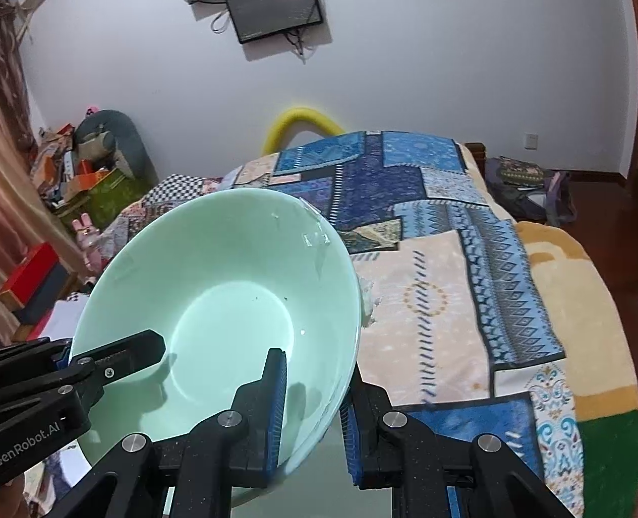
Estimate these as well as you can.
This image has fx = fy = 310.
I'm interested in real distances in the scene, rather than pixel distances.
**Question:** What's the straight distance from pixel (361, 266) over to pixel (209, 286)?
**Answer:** 26.3 cm

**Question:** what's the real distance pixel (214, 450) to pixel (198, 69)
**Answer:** 169.0 cm

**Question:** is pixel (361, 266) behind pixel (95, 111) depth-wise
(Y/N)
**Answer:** N

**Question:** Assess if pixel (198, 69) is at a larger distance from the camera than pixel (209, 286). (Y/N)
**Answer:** Y

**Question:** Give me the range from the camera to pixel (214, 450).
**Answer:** 5.9 cm

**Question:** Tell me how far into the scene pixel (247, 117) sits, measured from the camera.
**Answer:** 146.0 cm

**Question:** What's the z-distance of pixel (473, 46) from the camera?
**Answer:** 110.1 cm

